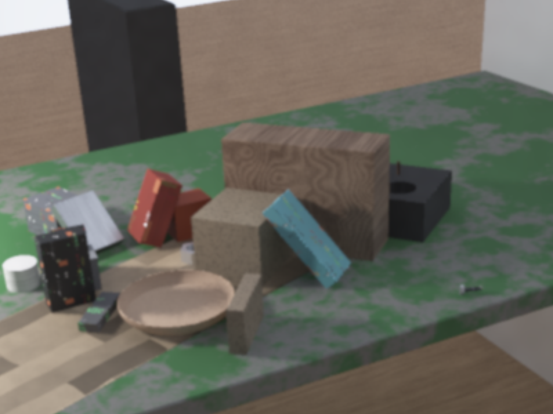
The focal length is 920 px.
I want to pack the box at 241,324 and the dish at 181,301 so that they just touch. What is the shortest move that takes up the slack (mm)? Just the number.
15
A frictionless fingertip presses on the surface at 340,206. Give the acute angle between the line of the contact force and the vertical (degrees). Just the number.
90
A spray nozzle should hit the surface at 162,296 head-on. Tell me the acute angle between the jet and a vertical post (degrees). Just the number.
0
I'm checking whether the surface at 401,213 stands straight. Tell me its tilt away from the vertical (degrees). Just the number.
0
